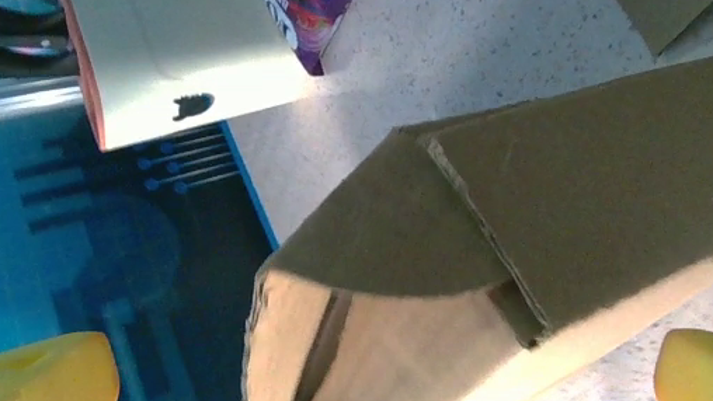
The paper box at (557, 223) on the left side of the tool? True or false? false
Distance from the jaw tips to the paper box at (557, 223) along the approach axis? Close to 25mm.
